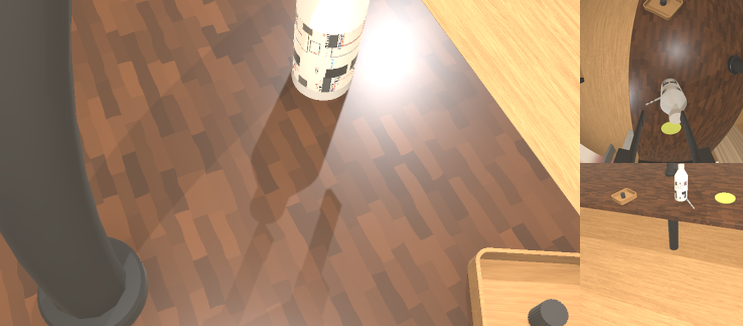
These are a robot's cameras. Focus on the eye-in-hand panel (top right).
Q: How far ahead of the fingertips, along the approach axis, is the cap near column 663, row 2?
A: about 0.15 m
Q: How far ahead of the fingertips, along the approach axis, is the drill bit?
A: about 0.17 m
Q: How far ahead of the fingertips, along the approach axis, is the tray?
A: about 0.17 m
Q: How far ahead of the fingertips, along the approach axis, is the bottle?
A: about 0.04 m
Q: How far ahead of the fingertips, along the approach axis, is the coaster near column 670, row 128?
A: about 0.18 m
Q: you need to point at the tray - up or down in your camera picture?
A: up
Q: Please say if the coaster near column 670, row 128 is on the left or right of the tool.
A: right
